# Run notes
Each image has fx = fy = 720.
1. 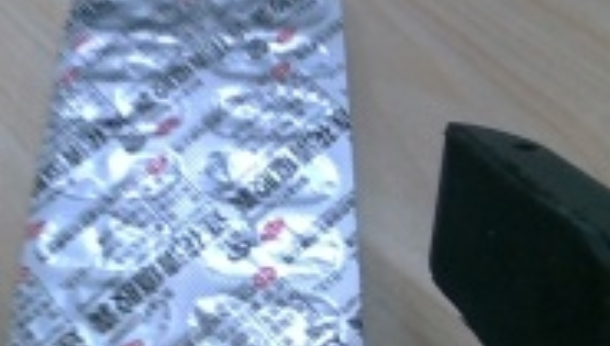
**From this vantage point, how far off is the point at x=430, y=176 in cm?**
14.5

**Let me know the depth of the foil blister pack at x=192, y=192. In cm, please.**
13.5

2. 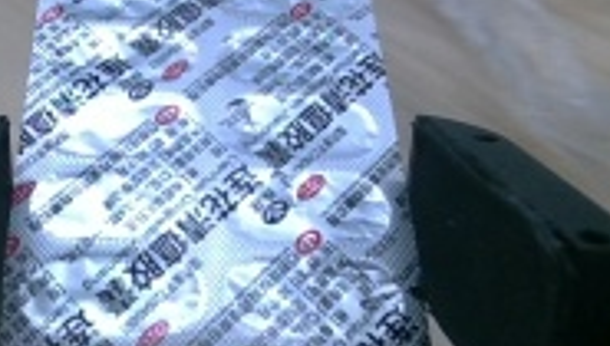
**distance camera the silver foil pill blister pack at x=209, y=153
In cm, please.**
9.7

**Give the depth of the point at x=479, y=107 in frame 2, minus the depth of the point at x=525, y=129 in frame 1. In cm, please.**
7.3

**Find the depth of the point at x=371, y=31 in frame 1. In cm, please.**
16.0

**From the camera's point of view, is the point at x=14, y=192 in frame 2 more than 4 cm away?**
Yes.

